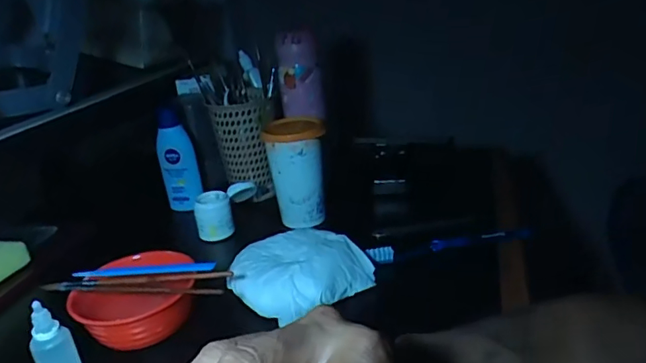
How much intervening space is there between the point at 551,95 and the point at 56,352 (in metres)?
0.914

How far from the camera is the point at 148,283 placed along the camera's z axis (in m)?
0.460

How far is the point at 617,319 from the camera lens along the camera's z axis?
1.146ft

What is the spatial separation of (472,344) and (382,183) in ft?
1.344

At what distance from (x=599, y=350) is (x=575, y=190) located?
711 millimetres

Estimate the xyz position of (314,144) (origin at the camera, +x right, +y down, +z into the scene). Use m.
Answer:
(-0.009, -0.042, 0.590)

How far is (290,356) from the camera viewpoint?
204 mm

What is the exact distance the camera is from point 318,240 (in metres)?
0.530

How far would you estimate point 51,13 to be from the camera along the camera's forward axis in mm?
558

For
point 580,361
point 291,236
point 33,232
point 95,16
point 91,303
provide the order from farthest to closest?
point 95,16 → point 33,232 → point 291,236 → point 91,303 → point 580,361

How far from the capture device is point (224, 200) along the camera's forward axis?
24.54 inches

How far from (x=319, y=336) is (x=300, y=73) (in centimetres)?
51.3

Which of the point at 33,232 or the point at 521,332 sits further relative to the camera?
the point at 33,232

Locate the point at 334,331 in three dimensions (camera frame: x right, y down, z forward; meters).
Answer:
(0.005, 0.064, 0.219)

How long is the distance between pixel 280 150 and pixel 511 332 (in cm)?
35.1

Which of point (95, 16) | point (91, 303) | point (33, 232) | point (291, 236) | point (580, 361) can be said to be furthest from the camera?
point (95, 16)

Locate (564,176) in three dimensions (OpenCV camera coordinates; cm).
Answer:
(44.7, -0.9, 95.3)

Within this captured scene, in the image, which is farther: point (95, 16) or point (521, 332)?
point (95, 16)

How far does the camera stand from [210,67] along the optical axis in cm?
76.9

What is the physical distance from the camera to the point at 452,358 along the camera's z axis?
27.4 centimetres

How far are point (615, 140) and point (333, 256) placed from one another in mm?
708

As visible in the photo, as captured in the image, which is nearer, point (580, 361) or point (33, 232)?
point (580, 361)

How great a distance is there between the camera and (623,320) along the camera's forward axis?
35.0 centimetres
